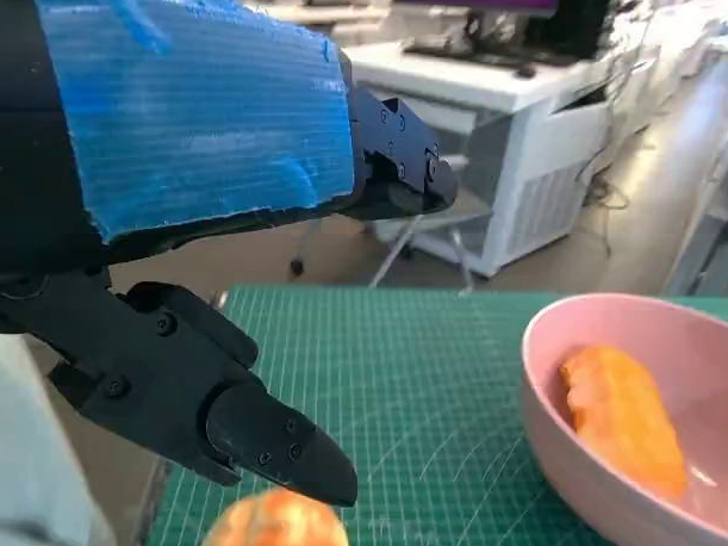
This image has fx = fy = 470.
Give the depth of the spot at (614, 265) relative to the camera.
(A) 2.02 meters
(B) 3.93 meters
A

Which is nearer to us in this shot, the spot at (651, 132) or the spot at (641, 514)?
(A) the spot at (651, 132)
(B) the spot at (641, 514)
B

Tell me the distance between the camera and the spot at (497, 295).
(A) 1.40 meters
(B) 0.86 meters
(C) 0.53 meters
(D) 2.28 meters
C

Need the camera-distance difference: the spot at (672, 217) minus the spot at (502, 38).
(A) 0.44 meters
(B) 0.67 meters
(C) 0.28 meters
B

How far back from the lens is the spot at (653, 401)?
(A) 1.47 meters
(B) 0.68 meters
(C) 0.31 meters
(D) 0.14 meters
C

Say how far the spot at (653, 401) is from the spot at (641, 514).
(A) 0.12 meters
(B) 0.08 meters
A

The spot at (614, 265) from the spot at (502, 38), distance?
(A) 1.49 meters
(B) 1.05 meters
B

